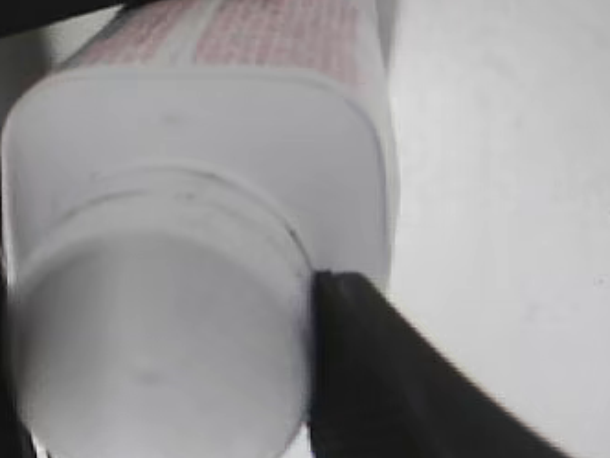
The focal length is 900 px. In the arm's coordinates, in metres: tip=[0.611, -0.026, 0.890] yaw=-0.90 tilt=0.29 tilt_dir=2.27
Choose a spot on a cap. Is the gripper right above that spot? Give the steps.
Cap: at (158, 361)
Going straight down, the gripper lands at: (162, 341)
Offset right in the picture ≈ 0.003 m
Offset up in the picture ≈ 0.008 m, ignoring height (the point only appears below the landing spot because of the viewpoint)
Picture right, in the arm's axes = (cos(yaw), sin(yaw)) = (cos(-0.90), sin(-0.90)) = (0.622, -0.783)
Picture up, in the arm's axes = (-sin(yaw), cos(yaw)) = (0.783, 0.622)
Move = offset right * picture right + offset up * picture up = 0.003 * (0.622, -0.783) + 0.008 * (0.783, 0.622) = (0.008, 0.003) m
Goal = tip + move = (0.611, -0.026) + (0.008, 0.003) = (0.619, -0.023) m
Distance to move = sqrt(0.008^2 + 0.003^2) = 0.009 m
Lined up (within 0.02 m)? 0.009 < 0.02, so yes
